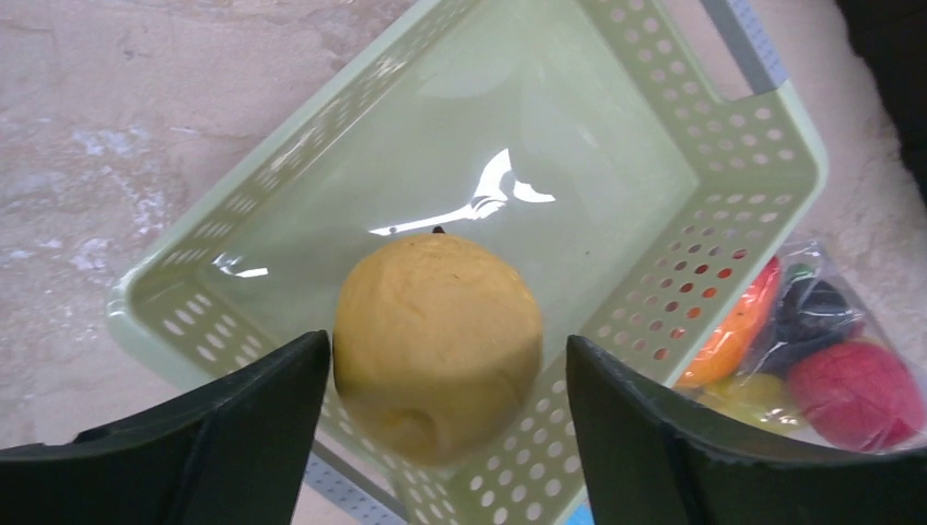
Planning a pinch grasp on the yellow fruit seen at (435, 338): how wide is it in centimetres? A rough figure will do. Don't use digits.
Seven centimetres
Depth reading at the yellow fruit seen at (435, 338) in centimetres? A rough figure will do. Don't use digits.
Thirteen centimetres
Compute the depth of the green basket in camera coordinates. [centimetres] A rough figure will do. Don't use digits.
Twenty-nine centimetres
